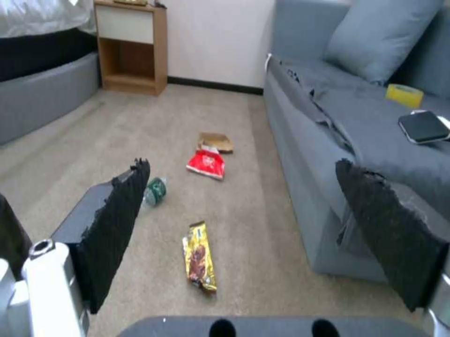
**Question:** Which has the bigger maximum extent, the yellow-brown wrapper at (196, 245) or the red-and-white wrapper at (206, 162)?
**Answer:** The yellow-brown wrapper

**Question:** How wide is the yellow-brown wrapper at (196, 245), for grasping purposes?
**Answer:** Around 7.5 centimeters

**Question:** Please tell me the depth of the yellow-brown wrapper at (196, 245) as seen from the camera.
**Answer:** Around 68.1 centimeters

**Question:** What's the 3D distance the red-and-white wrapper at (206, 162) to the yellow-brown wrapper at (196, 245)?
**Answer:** Around 36.5 centimeters

